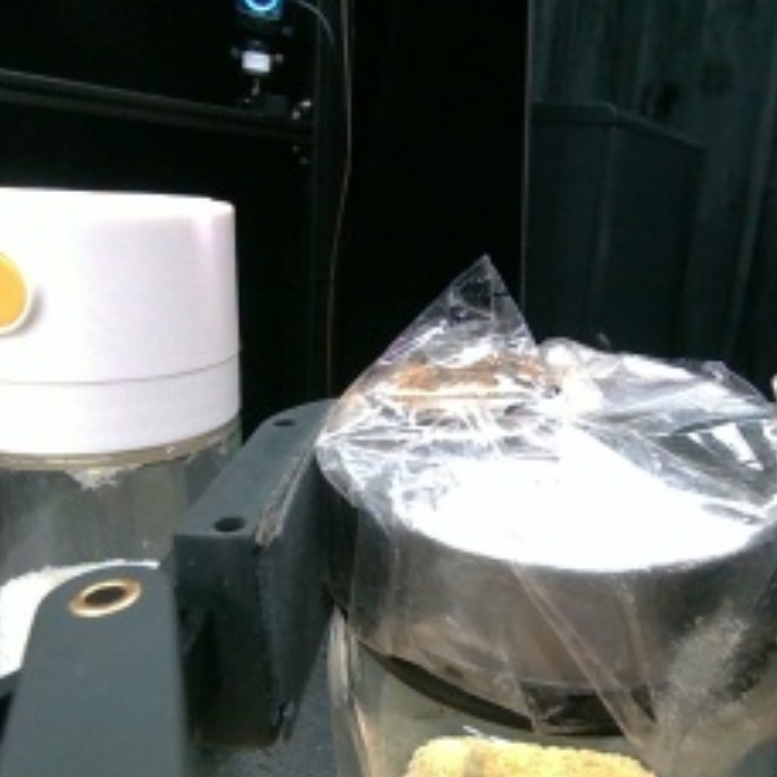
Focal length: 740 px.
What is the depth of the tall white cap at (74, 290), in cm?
13.8
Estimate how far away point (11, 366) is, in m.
0.14
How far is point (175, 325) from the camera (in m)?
0.15
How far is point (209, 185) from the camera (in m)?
1.24
